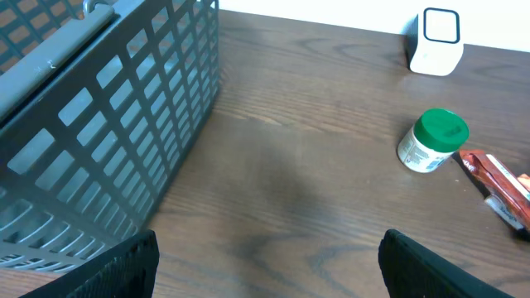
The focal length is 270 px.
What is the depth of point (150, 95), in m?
0.249
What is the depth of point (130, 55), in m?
0.216
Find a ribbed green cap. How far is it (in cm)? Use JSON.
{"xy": [440, 127], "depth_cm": 37.1}
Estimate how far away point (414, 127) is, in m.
0.394
